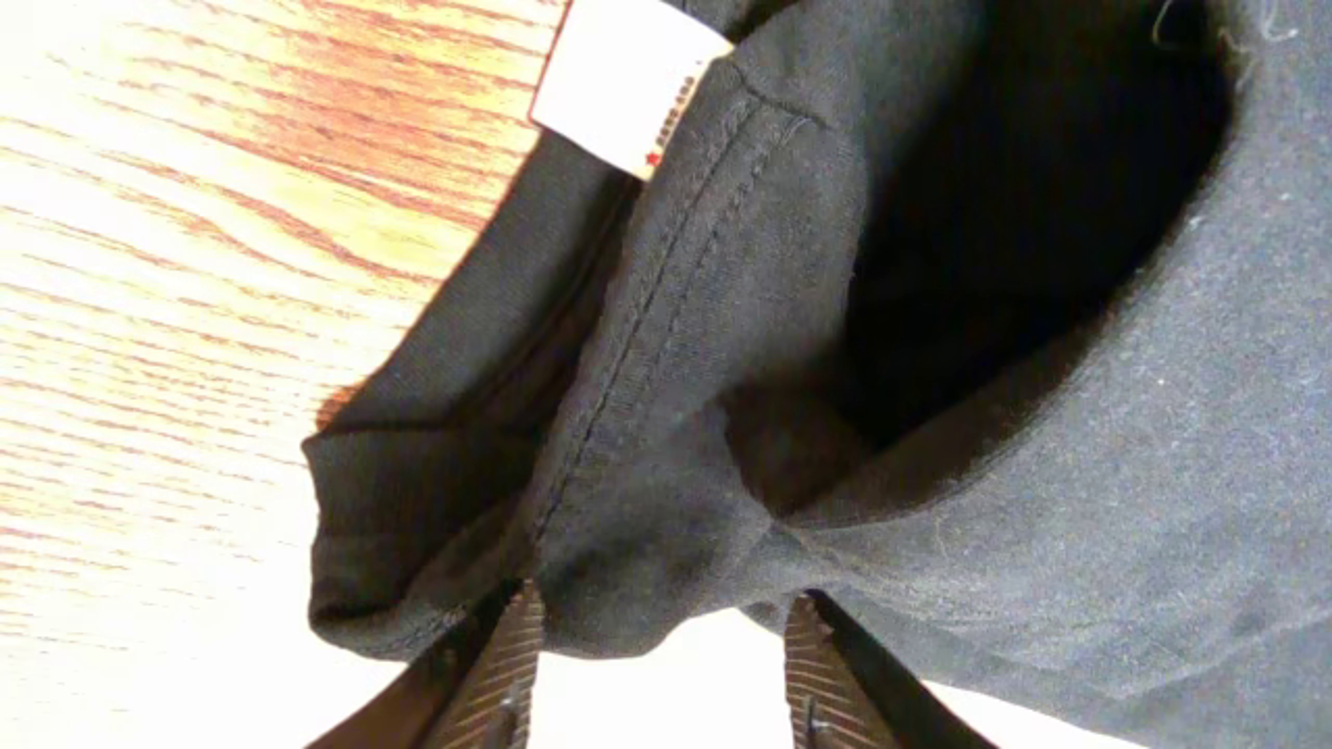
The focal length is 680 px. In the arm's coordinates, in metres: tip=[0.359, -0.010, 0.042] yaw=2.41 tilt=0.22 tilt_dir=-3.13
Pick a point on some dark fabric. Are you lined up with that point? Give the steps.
Dark fabric: pixel (904, 365)
Spot straight below the gripper: (636, 510)
Offset right in the picture ≈ 0.054 m
Offset up in the picture ≈ 0.023 m
Picture right, in the arm's axes = (cos(yaw), sin(yaw)) = (cos(2.41), sin(2.41)) = (-0.744, 0.668)
Picture up, in the arm's axes = (-sin(yaw), cos(yaw)) = (-0.668, -0.744)
Move = offset right · picture right + offset up · picture up = 0.054 · (-0.744, 0.668) + 0.023 · (-0.668, -0.744) = (-0.056, 0.019) m
Goal = tip + move = (0.359, -0.010) + (-0.056, 0.019) = (0.303, 0.009) m
Length of the move = √((-0.056)² + 0.019²) = 0.059 m
Lined up (within 0.02 m)? 0.059 ≥ 0.02, so no
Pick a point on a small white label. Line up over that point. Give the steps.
Small white label: pixel (635, 50)
Spot straight below the gripper: (636, 510)
Offset right in the picture ≈ 0.003 m
Offset up in the picture ≈ 0.079 m
Picture right, in the arm's axes = (cos(yaw), sin(yaw)) = (cos(2.41), sin(2.41)) = (-0.744, 0.668)
Picture up, in the arm's axes = (-sin(yaw), cos(yaw)) = (-0.668, -0.744)
Move = offset right · picture right + offset up · picture up = 0.003 · (-0.744, 0.668) + 0.079 · (-0.668, -0.744) = (-0.055, -0.057) m
Goal = tip + move = (0.359, -0.010) + (-0.055, -0.057) = (0.304, -0.067) m
Length of the move = √((-0.055)² + (-0.057)²) = 0.079 m
Already lined up (within 0.02 m)? 0.079 ≥ 0.02, so no
